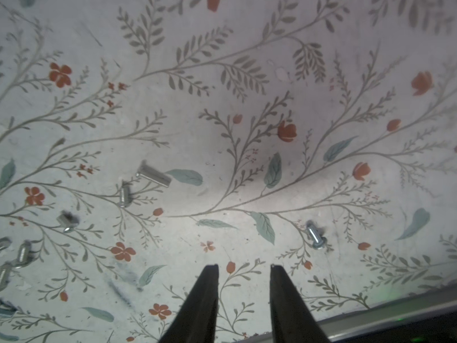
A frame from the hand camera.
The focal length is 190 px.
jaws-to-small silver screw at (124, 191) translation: 84 mm to the left, then 15 mm up, then 50 mm forward
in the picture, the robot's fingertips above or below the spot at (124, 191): below
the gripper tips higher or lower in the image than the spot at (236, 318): higher
